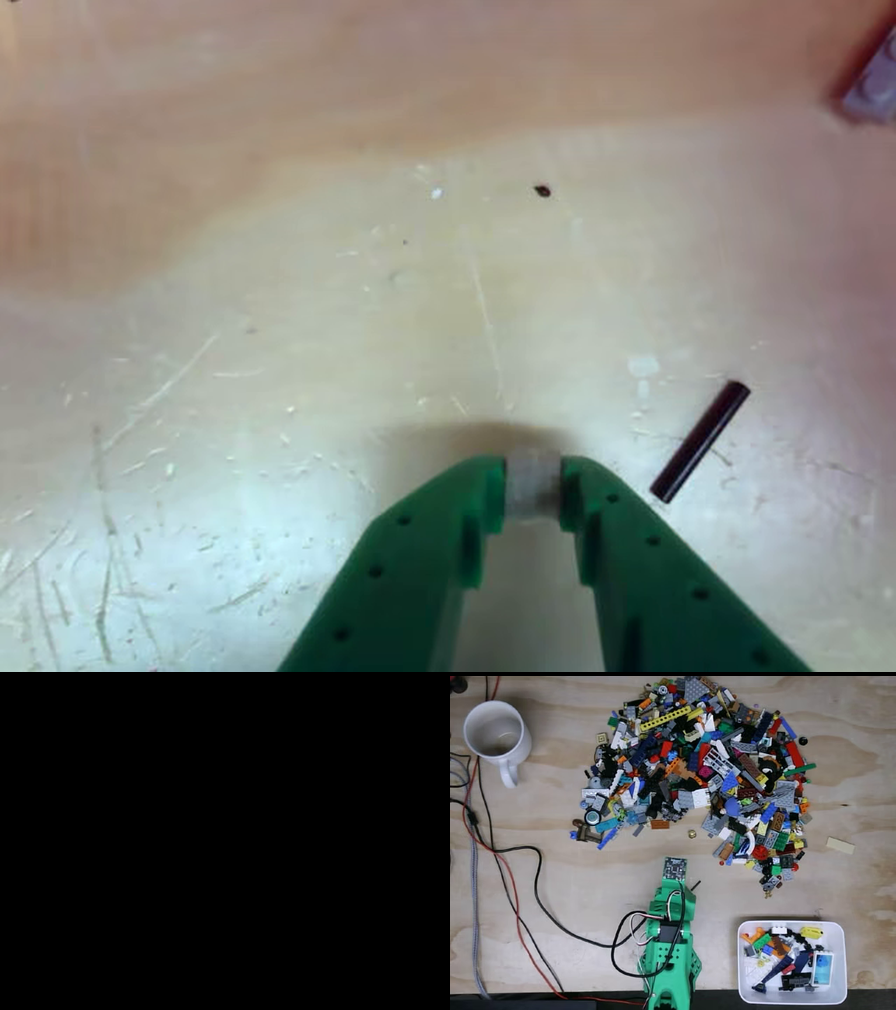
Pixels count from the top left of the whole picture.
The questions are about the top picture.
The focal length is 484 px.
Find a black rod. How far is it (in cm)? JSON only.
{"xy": [699, 441], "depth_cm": 14.8}
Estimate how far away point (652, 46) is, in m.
0.157
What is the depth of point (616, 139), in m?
0.156
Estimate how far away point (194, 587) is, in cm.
14.5
